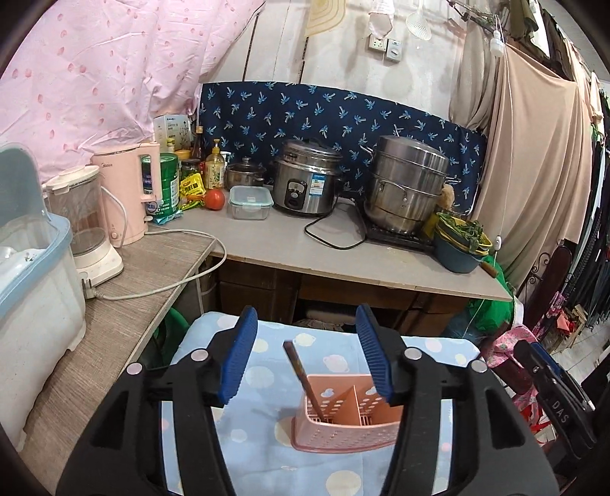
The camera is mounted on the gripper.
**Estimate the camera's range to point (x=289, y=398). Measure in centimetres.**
That's 32.2 centimetres.

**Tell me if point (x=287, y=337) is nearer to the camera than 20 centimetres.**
No

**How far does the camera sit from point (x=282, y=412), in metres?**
Somewhere near 0.298 metres.

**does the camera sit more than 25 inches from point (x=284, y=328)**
No

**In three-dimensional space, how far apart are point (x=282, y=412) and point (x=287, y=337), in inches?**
~6.3 inches

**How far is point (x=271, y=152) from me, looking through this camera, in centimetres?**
104.7 centimetres.

